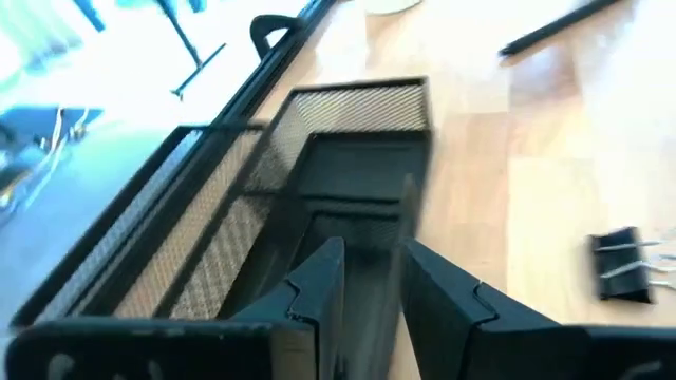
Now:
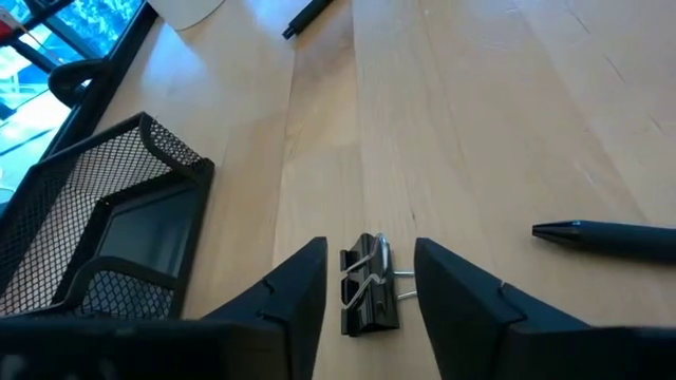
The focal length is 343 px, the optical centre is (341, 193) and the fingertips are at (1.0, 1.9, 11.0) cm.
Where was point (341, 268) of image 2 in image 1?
[592, 246]
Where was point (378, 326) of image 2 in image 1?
[636, 297]
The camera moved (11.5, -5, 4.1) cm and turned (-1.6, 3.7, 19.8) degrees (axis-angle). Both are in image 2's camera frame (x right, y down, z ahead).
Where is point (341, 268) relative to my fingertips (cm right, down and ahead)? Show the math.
Match in image 1: (592, 246)
Lens distortion: small
Without the rotation = (592, 246) rotated by (1.6, -3.7, -19.8) degrees = (561, 154)
Disparity in x = 561 - 341 = 220 px
Pixels from centre = 561 - 341 = 220 px
Depth = (focal length · move right - pixels from centre · move ahead) / disparity = (343 · 11.5 - 220 · 4.1) / 220 = (3944.5 - 902) / 220 = 3042.5 / 220 = 13.8 cm
Right of the camera = (x - centre x) · depth / focal length = (341 - 341) · 13.8 / 343 = 0.0 cm
Down from the camera = (y - centre y) · depth / focal length = (268 - 193) · 13.8 / 343 = 3.0 cm
From the fingertips = (right, down, depth) - fingertips = (0.0, 3.0, 13.8) - (1.0, 1.9, 11.0) = (-1.0, 1.1, 2.8) cm
Between the fingers? no
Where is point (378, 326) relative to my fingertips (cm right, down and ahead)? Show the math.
Match in image 1: (636, 297)
Lens distortion: small
Without the rotation = (636, 297) rotated by (1.6, -3.7, -19.8) degrees = (614, 186)
Disparity in x = 614 - 378 = 236 px
Pixels from centre = 614 - 341 = 273 px
Depth = (focal length · move right - pixels from centre · move ahead) / disparity = (343 · 11.5 - 273 · 4.1) / 236 = (3944.5 - 1119.3) / 236 = 2825.2 / 236 = 12.0 cm
Right of the camera = (x - centre x) · depth / focal length = (378 - 341) · 12.0 / 343 = 1.3 cm
Down from the camera = (y - centre y) · depth / focal length = (326 - 193) · 12.0 / 343 = 4.7 cm
From the fingertips = (right, down, depth) - fingertips = (1.3, 4.7, 12.0) - (1.0, 1.9, 11.0) = (0.3, 2.8, 1.0) cm
Between the fingers? no
